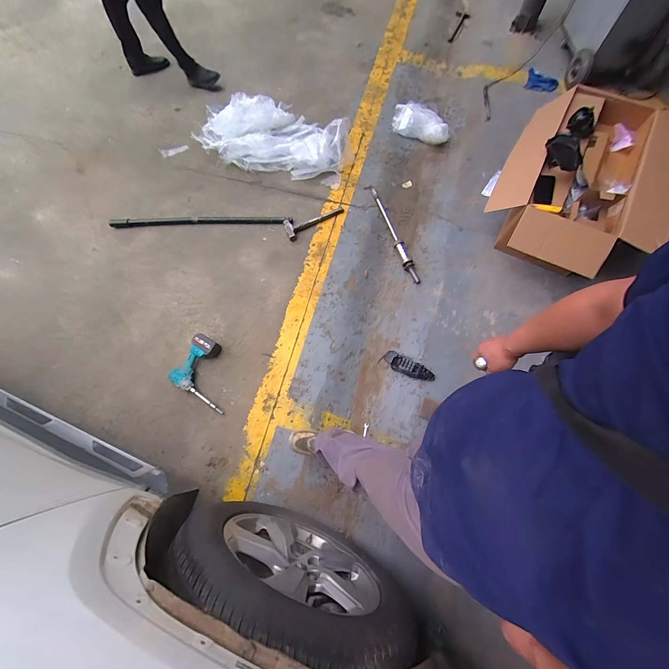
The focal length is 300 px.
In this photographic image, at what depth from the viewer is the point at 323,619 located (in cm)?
64.5

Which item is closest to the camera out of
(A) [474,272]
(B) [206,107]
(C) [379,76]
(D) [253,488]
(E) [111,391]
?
(D) [253,488]

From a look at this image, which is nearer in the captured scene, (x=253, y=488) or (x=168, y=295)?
(x=253, y=488)

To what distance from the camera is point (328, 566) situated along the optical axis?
3.131 feet

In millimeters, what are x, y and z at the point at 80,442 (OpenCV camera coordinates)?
(-921, 391, 1101)

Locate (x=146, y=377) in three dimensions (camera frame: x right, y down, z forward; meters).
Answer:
(-0.891, 0.204, 1.440)

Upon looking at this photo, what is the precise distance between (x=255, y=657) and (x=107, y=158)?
2293 mm

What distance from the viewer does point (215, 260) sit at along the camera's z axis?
5.223 feet

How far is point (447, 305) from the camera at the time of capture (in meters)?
1.53

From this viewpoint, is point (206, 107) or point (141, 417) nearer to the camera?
point (141, 417)

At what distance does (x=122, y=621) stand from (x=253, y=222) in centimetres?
159.9

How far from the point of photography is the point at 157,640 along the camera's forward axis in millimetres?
441

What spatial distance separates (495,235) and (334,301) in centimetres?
95.4

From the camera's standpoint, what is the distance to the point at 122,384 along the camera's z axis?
1.43 m

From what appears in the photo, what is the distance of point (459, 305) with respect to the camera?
152.9 centimetres

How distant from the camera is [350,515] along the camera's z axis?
48.77 inches

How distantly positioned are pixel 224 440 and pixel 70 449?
522 millimetres

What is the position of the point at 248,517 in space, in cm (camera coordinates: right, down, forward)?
(-29.3, 62.5, 103.6)

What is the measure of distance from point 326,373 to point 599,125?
1828 mm

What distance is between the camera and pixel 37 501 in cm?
65.9

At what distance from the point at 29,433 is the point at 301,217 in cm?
147.2

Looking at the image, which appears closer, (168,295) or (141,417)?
(141,417)

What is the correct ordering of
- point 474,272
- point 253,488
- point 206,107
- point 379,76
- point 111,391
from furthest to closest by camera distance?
point 379,76 > point 206,107 > point 474,272 > point 111,391 > point 253,488
